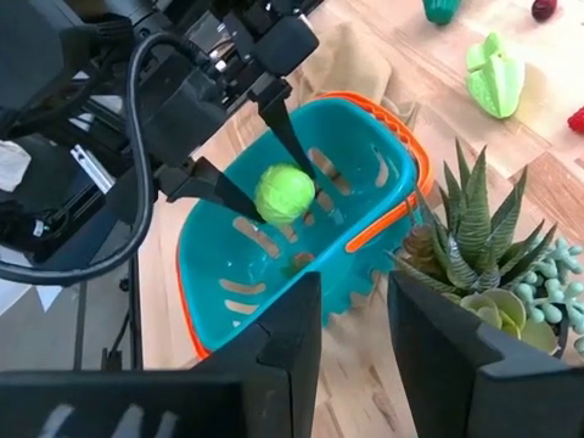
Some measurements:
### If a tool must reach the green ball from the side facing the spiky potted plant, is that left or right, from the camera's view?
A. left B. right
B.

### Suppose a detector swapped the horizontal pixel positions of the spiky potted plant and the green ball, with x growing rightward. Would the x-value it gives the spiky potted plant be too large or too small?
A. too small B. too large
A.

